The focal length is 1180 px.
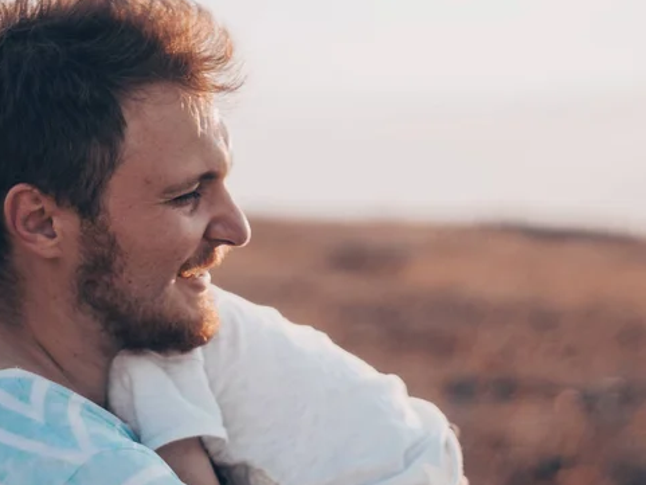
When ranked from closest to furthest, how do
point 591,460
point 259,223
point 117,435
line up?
point 117,435 → point 591,460 → point 259,223

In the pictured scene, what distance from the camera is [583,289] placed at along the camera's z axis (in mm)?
12880

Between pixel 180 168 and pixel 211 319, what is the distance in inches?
13.1

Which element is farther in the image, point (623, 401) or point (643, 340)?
point (643, 340)

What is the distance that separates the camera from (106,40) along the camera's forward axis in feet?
7.52

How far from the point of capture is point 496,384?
27.1ft

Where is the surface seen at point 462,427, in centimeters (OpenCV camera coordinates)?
(83, 111, 705)

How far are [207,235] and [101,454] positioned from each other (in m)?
0.57

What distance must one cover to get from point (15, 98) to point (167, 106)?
29 centimetres

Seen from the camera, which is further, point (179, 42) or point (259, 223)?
point (259, 223)

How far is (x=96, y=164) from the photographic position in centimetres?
227

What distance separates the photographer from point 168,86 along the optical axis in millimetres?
2323

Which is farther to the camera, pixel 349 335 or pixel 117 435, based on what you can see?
pixel 349 335

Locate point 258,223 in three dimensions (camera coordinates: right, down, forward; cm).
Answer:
(-104, -30, 1897)

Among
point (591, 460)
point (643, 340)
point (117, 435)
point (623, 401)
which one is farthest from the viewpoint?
point (643, 340)

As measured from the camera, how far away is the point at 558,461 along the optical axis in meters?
6.35

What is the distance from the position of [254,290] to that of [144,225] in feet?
34.8

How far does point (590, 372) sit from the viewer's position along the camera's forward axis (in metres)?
8.58

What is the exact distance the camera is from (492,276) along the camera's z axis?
14.3m

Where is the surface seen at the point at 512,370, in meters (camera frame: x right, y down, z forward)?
(1.39, 0.94, 8.67)

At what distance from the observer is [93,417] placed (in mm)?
2120

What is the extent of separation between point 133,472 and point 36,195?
2.02 feet

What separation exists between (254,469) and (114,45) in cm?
90
